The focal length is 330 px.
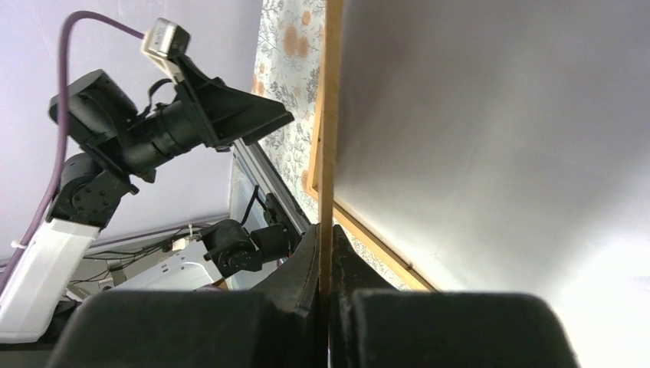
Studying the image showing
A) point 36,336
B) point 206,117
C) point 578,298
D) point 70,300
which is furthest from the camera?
point 70,300

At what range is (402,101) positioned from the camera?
1.122 ft

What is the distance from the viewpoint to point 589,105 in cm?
21.1

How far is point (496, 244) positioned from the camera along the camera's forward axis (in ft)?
0.918

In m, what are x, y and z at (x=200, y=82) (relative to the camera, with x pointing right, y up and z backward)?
(-0.132, 0.109, -0.341)

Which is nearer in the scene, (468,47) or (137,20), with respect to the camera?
(468,47)

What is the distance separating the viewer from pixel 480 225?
0.950ft

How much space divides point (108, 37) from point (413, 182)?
0.544 meters

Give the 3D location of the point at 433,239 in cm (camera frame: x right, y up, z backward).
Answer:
(10.7, -5.2, -33.6)

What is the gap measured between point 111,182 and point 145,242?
0.531 metres

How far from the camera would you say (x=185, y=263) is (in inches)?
19.87

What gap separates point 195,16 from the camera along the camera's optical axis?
57.8 centimetres

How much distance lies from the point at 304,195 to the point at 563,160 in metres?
0.382

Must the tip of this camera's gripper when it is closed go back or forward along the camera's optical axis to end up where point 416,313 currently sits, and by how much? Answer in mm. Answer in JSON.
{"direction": "back", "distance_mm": 117}

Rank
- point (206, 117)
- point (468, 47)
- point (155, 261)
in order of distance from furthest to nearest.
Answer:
1. point (155, 261)
2. point (206, 117)
3. point (468, 47)

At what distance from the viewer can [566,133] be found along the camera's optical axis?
22.4cm

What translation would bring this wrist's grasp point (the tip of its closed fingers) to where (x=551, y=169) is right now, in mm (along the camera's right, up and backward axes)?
(161, 32, -86)

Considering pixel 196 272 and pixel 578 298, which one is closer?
pixel 578 298

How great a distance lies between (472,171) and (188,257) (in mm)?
428

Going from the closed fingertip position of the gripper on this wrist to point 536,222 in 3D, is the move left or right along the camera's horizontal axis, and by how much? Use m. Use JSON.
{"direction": "right", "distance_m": 0.159}

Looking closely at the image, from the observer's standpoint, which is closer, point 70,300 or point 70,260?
point 70,260

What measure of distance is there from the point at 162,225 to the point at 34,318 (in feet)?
1.532

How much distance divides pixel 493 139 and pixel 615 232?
10.3 cm

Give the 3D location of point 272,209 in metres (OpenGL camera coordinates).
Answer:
(-0.107, -0.042, -0.642)

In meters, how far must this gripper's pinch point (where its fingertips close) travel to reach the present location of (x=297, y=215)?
0.443

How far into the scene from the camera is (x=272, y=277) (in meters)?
0.085

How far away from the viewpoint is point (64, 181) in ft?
1.204
